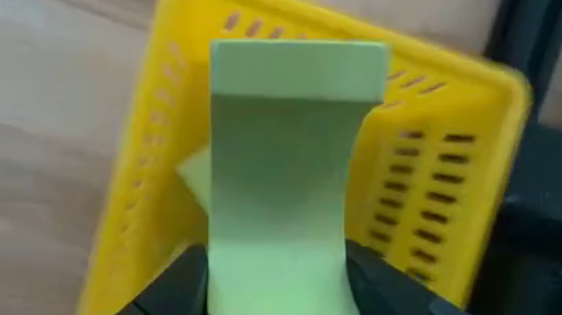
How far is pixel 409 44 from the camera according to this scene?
0.14 metres

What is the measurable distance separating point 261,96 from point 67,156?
118 mm

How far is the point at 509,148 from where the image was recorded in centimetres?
14.8

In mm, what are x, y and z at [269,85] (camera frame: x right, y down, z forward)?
(-2, -13, 80)

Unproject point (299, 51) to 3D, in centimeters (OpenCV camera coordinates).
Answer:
(0.3, -1.8, 7.9)

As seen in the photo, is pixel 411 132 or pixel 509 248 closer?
pixel 509 248

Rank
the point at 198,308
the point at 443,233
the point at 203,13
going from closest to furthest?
1. the point at 198,308
2. the point at 203,13
3. the point at 443,233

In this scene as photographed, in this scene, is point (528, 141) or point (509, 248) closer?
point (509, 248)

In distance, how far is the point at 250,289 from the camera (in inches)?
3.28

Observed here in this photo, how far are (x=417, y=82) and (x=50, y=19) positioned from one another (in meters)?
0.14

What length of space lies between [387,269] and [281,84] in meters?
0.04

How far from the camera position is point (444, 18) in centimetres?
20.2

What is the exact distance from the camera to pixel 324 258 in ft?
0.30

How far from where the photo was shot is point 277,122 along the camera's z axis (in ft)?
0.28

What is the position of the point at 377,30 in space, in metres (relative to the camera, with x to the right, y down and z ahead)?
(0.027, -0.036, 0.135)

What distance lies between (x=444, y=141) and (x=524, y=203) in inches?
1.68

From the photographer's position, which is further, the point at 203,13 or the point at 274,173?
the point at 203,13

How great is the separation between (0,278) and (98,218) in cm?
4.6

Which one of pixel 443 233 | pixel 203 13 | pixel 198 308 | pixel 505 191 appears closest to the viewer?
pixel 198 308

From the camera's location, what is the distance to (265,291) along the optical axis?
0.08m

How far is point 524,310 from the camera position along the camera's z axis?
14.3cm

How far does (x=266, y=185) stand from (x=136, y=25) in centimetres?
11.2

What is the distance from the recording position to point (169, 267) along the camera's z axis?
8.8cm
